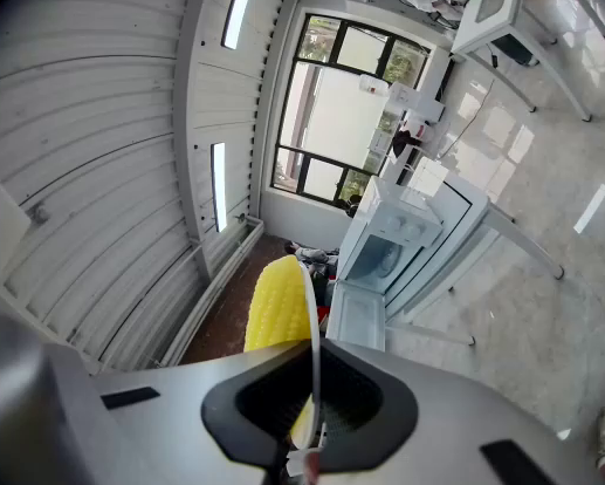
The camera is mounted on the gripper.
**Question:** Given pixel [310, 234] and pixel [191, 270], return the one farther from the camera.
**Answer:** pixel [310, 234]

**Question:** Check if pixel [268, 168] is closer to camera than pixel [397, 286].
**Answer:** No.

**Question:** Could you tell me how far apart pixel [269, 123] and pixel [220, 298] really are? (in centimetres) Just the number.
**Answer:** 342

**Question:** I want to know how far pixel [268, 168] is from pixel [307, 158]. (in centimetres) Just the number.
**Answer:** 86

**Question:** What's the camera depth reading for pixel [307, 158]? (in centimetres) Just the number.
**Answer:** 359

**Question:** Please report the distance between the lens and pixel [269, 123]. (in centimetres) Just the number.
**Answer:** 309

